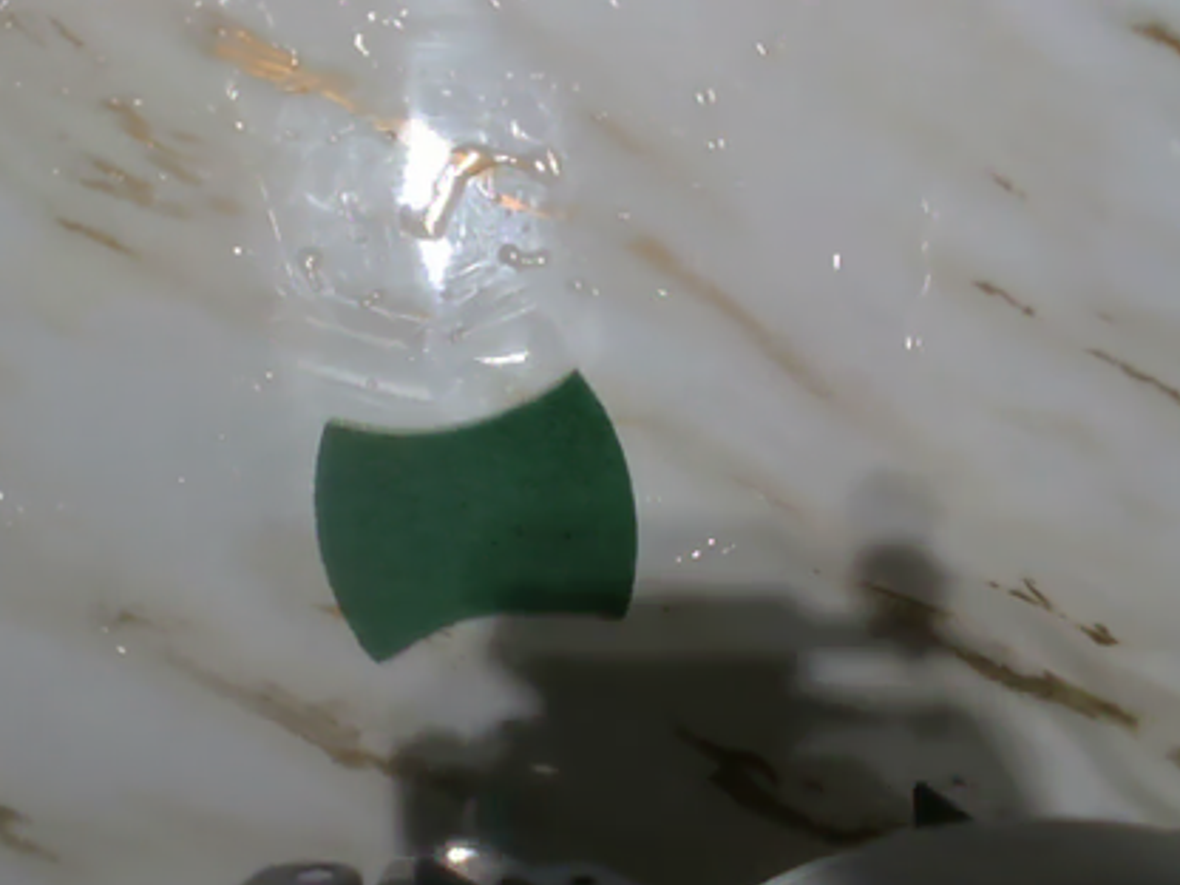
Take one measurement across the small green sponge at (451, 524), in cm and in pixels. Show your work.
True size ~ 10.5 cm
Edges: (321, 550), (630, 489)
Apparent size = sqrt((630 - 321)**2 + (550 - 489)**2) = 315 px
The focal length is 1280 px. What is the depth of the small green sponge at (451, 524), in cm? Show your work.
Depth = focal length * true size / apparent size = 1280 * 10.5 / 315 = 42.7 cm
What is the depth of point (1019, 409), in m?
0.43
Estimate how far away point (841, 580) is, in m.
0.43
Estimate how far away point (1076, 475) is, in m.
0.43
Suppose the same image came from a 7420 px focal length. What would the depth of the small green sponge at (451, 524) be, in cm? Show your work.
Depth = focal length * true size / apparent size = 7420 * 10.5 / 315 = 247.3 cm
